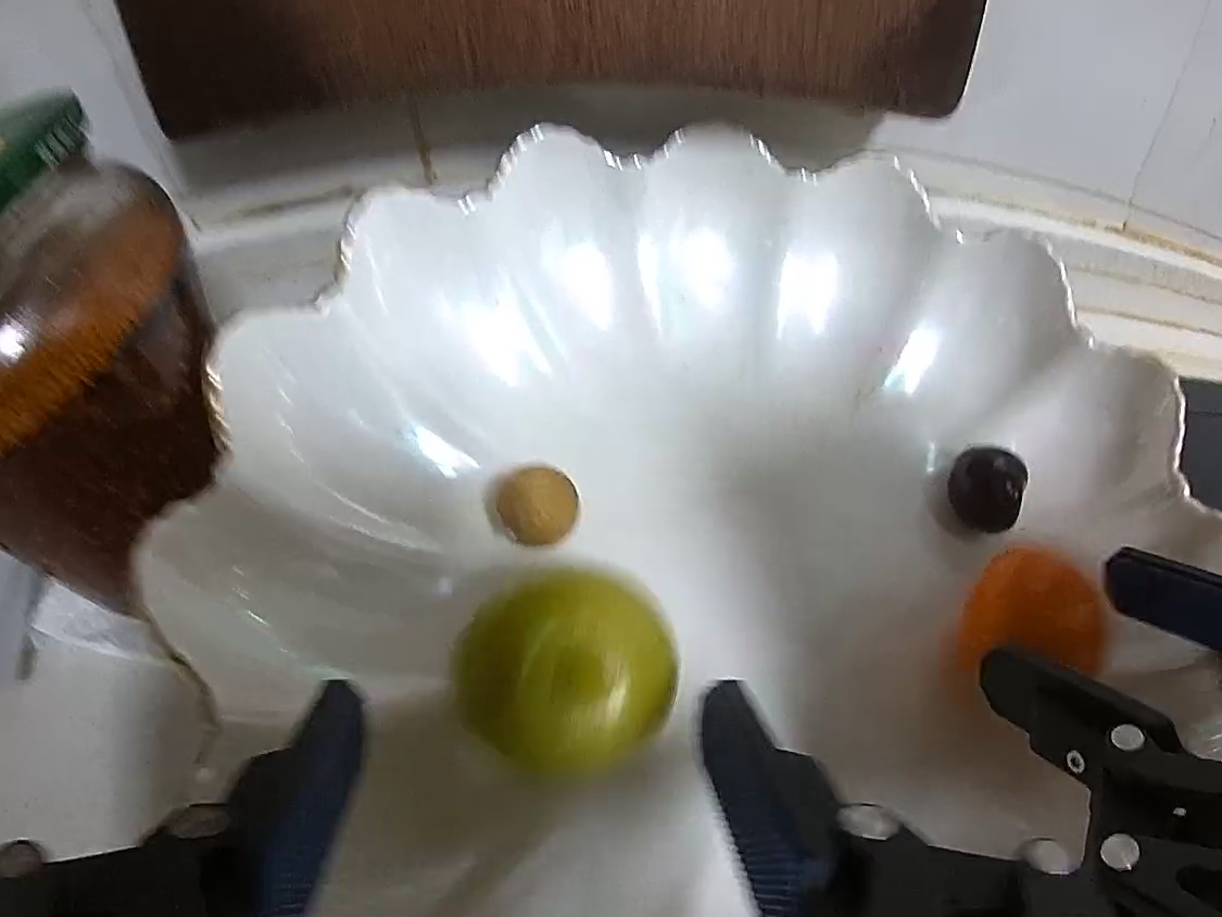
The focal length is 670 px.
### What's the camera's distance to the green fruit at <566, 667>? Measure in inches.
4.8

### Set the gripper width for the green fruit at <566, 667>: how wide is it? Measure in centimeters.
4.4

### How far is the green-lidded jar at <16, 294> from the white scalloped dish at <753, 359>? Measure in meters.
0.219

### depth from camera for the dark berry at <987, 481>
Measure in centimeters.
16.7

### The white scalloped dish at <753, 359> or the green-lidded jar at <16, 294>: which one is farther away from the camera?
white scalloped dish

